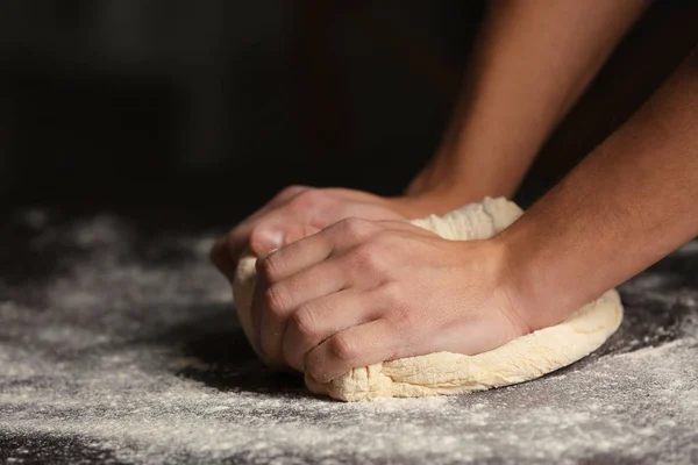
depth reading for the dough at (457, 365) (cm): 75.0
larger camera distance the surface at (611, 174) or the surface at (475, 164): surface at (475, 164)
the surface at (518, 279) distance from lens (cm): 77.0
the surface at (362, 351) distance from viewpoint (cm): 74.0
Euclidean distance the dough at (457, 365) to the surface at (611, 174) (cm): 12.4
